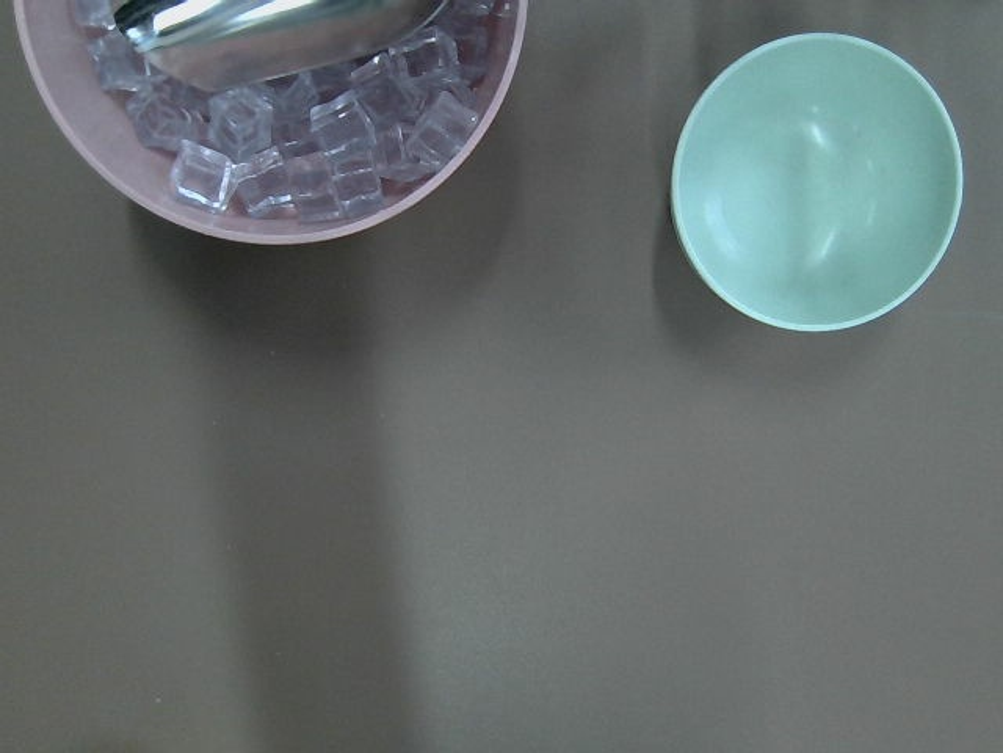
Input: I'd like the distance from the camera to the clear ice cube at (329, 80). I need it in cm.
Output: Roughly 31.7cm from the viewpoint.
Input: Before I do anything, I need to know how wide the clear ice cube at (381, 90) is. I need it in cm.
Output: It measures about 3.0cm.
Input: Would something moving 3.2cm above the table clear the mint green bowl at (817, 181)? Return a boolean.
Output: false
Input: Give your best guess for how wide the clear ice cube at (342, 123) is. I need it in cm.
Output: Best guess: 2.5cm.
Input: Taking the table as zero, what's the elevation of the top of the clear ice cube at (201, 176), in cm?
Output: It reaches 6.5cm.
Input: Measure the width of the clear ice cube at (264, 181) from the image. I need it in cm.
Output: The clear ice cube at (264, 181): about 2.4cm.
